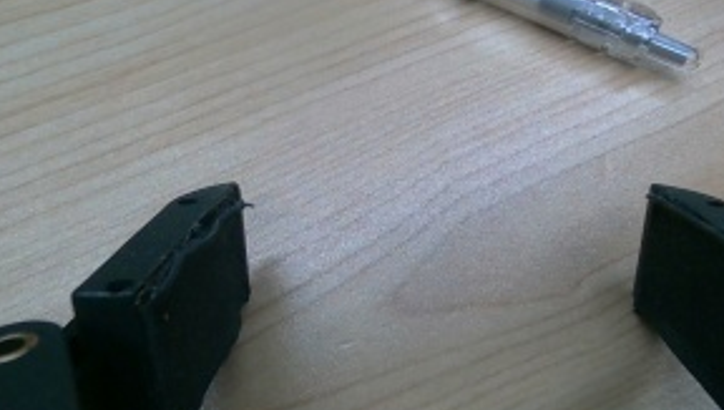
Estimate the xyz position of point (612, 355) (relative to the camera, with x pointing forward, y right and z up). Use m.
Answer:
(0.096, 0.045, -0.027)

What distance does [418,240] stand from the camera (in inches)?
4.25

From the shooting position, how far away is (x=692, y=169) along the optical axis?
0.11 meters

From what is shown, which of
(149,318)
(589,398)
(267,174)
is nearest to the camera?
(149,318)

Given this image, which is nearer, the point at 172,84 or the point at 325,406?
the point at 325,406

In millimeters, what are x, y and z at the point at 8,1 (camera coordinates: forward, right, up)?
(143, -92, 53)

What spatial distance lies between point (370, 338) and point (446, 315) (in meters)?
0.01

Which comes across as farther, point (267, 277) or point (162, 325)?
point (267, 277)

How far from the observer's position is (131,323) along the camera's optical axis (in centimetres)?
6.3

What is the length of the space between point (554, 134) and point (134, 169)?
0.09 metres

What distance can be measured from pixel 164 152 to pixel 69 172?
2.0 cm

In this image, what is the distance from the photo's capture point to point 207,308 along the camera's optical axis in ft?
0.26

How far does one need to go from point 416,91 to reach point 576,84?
3.8 centimetres

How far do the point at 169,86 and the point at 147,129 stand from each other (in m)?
0.01

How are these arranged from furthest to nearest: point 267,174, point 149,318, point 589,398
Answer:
1. point 267,174
2. point 589,398
3. point 149,318

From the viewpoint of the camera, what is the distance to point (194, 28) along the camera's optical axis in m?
0.14

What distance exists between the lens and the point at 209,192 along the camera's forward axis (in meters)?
0.09

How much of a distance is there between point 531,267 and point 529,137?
0.101 ft

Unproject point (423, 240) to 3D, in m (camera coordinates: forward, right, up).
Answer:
(0.108, 0.012, -0.007)

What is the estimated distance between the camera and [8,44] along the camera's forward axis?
13.6cm

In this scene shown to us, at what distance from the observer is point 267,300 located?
10.4cm

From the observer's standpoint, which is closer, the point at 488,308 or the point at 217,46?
the point at 488,308

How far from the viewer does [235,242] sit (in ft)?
0.28
